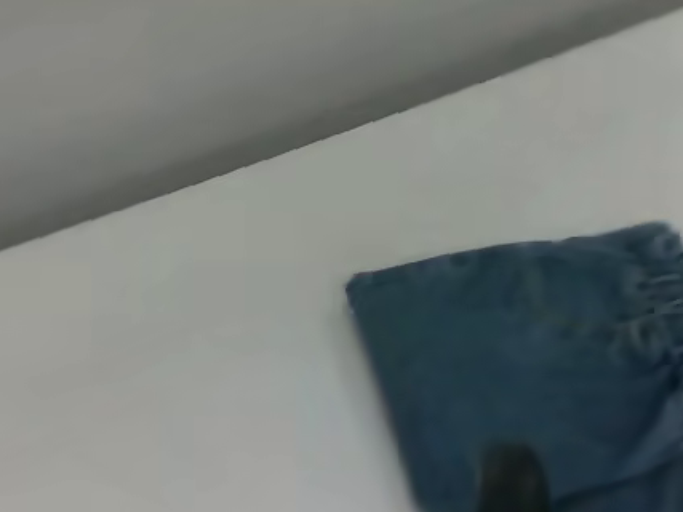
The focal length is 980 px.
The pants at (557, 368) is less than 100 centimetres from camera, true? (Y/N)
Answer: Y.
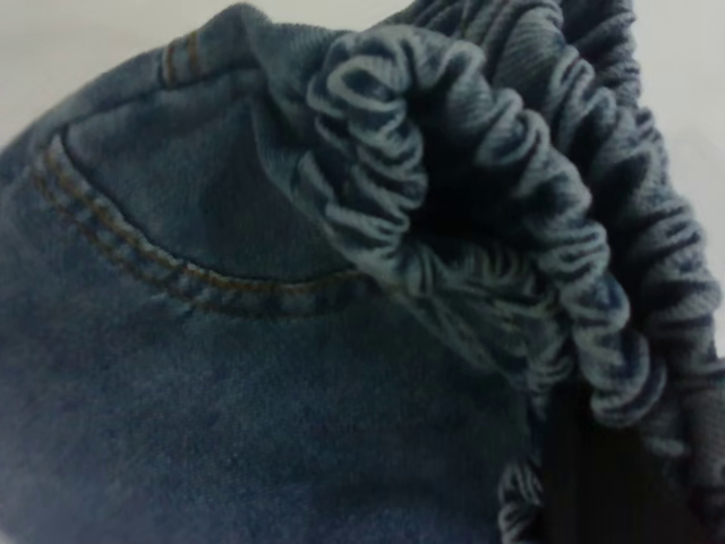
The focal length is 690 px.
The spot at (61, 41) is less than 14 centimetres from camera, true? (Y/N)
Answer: N.
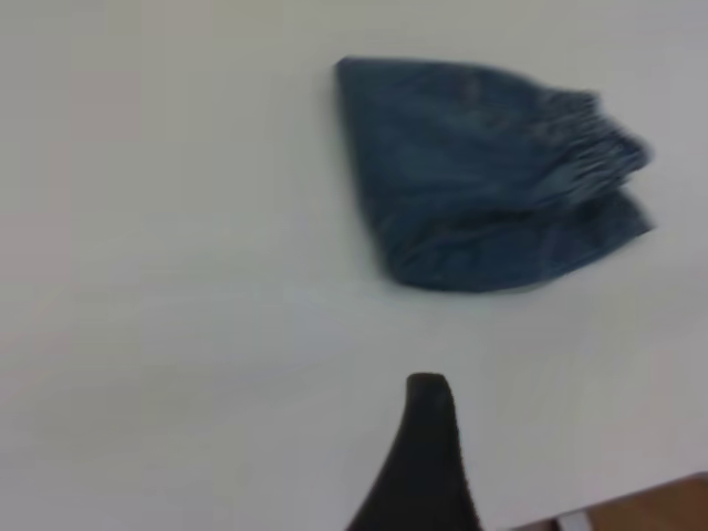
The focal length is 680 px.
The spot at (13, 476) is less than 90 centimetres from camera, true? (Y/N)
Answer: Y.
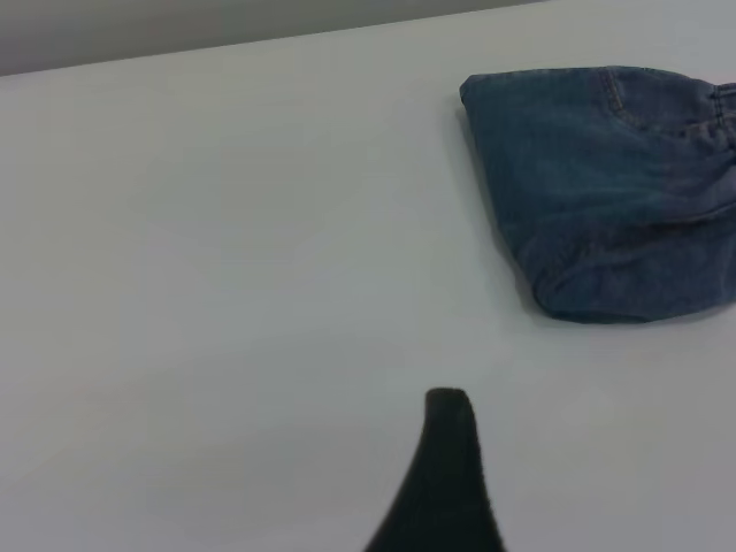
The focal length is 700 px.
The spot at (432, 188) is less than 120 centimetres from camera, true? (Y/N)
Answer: Y.
